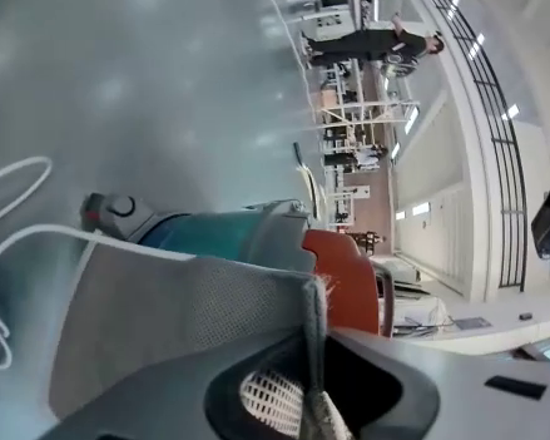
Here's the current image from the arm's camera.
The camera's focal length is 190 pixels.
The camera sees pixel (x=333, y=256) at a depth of 17 centimeters.
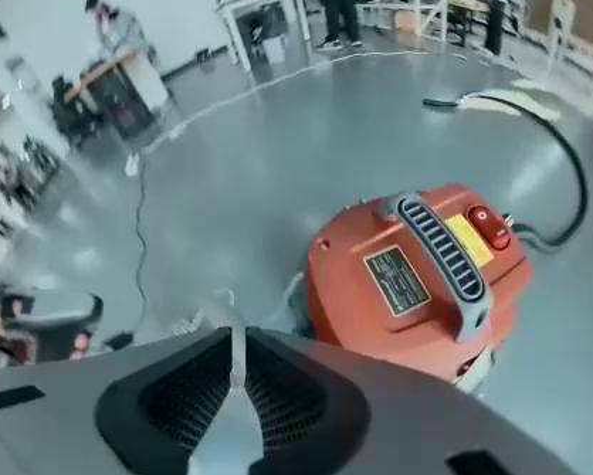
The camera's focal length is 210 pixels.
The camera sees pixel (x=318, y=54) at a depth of 184 centimeters.
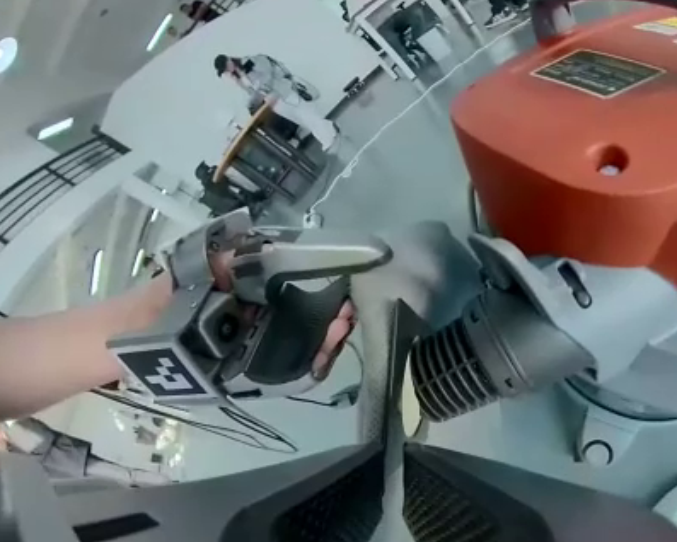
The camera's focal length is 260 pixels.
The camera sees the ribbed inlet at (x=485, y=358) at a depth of 9 centimeters.
